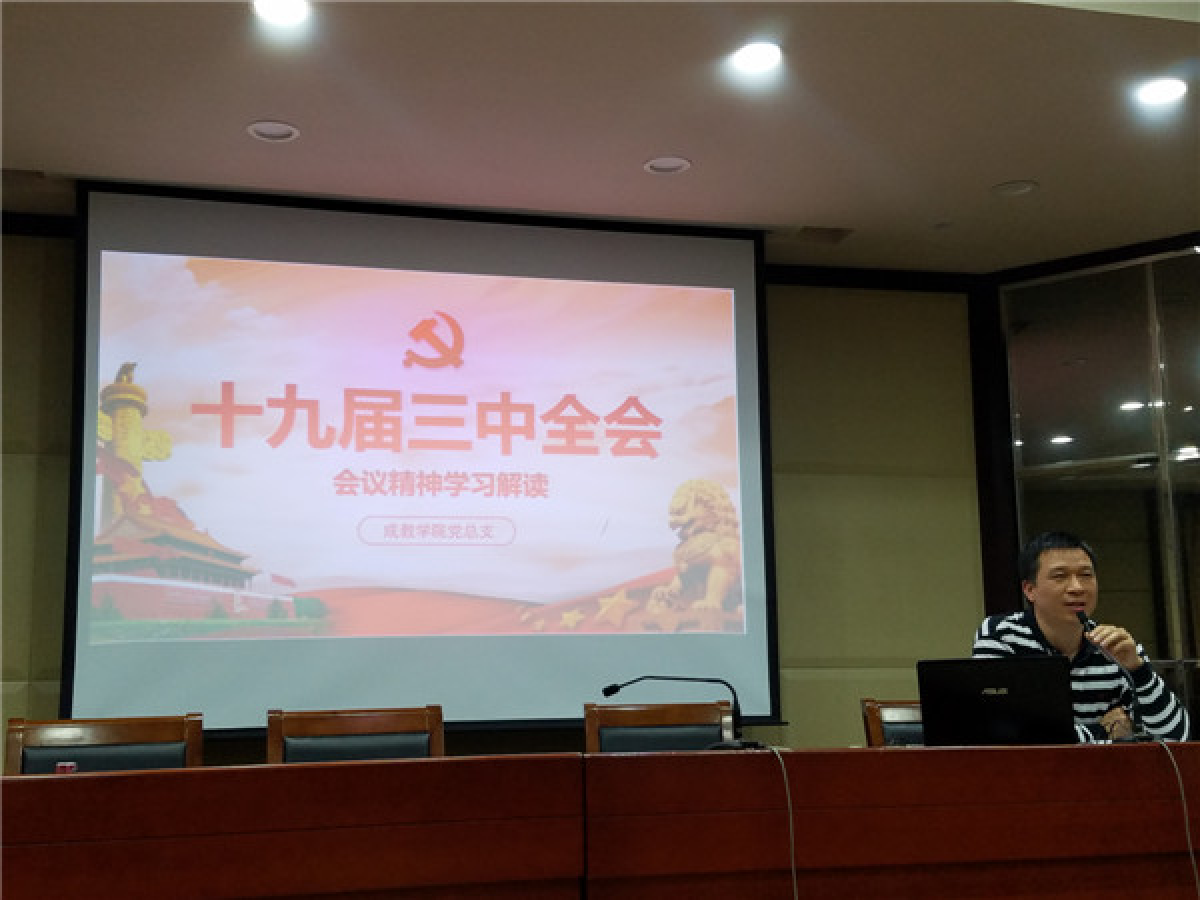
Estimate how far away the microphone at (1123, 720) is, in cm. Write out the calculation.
Opposite edges: (1084, 612), (1114, 741)
Physical size across the line of sight ~ 30.4 cm
Size in the image = sqrt((1114 - 1084)**2 + (741 - 612)**2) = 132 px
Focal length ~ 900 px
Distance from the camera = focal length * physical size / size in the image = 900 * 30.4 / 132 = 207.3 cm
